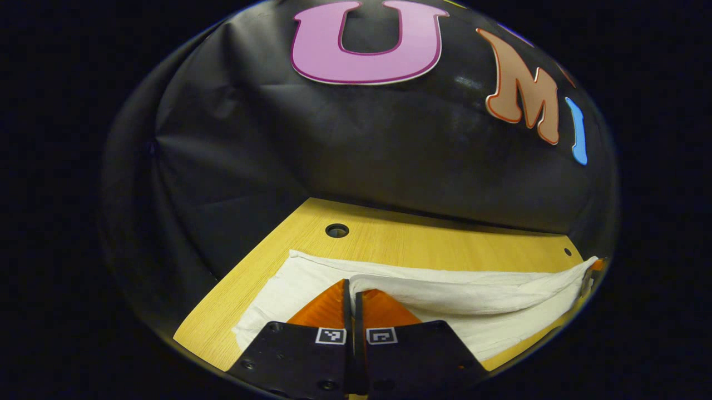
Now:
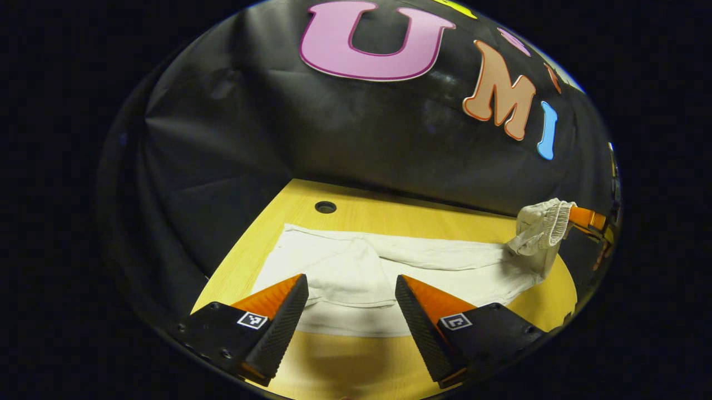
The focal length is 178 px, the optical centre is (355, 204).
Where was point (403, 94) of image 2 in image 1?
[412, 97]
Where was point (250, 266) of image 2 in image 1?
[247, 289]
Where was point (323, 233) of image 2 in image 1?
[329, 262]
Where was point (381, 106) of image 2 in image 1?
[389, 113]
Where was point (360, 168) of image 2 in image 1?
[374, 186]
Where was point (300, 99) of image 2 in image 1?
[299, 113]
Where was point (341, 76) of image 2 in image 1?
[338, 83]
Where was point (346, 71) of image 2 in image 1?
[343, 77]
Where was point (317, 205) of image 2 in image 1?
[328, 228]
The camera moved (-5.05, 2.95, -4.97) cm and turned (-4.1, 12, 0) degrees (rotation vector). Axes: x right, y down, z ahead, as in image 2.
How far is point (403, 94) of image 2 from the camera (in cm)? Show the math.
Match in image 1: (412, 97)
Lens distortion: too large to triangulate
Depth ≈ 28.4 cm
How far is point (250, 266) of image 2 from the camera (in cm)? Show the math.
Match in image 1: (247, 289)
Lens distortion: too large to triangulate
Depth ≈ 24.5 cm
